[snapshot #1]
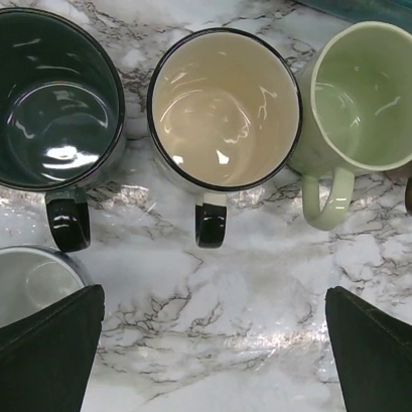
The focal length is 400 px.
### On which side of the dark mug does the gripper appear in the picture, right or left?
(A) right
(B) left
A

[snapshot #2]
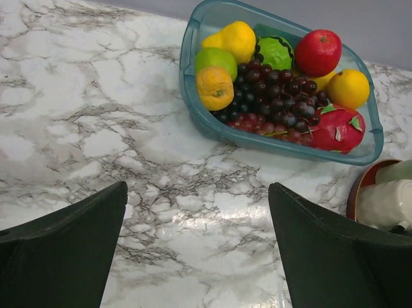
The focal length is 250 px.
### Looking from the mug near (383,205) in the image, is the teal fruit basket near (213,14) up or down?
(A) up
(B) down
A

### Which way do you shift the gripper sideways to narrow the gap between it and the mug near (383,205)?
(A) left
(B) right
B

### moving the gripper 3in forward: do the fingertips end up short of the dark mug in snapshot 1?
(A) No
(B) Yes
B

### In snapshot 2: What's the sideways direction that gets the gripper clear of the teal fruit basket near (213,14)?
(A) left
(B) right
A

